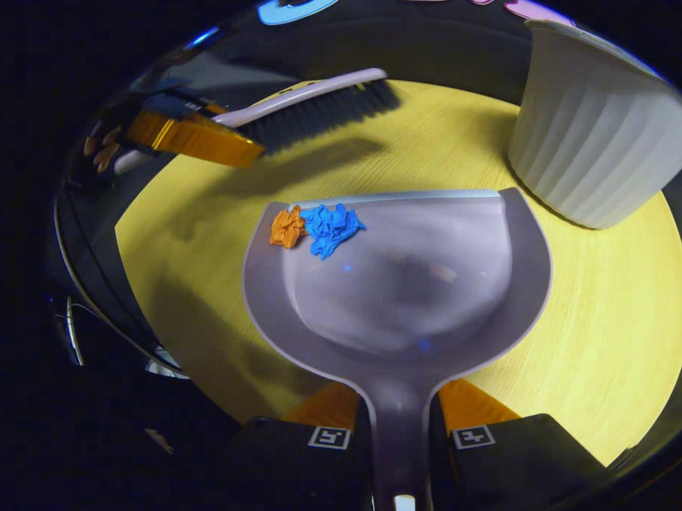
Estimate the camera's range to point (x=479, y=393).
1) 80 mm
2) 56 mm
1

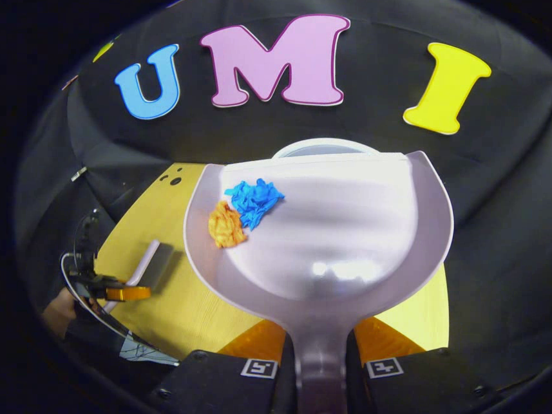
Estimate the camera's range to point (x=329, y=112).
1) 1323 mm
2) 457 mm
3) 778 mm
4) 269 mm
2

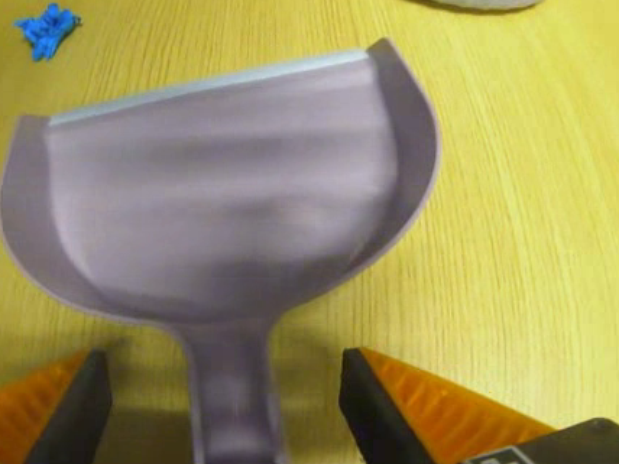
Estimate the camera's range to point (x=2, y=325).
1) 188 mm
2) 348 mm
1

